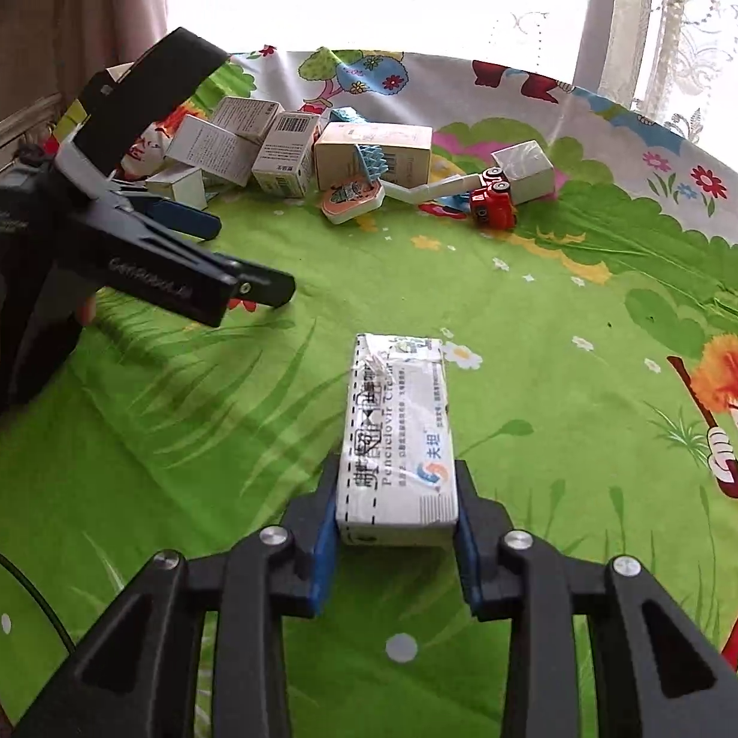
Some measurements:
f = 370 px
If an object at the centre and the plain white carton at pixel [201, 144] were listed from left to right, would the plain white carton at pixel [201, 144] be listed before or after the centre object?
a: after
b: before
b
Which thirds line could the plain white carton at pixel [201, 144] reach without crossing the centre of the frame: right or left?
a: right
b: left
b
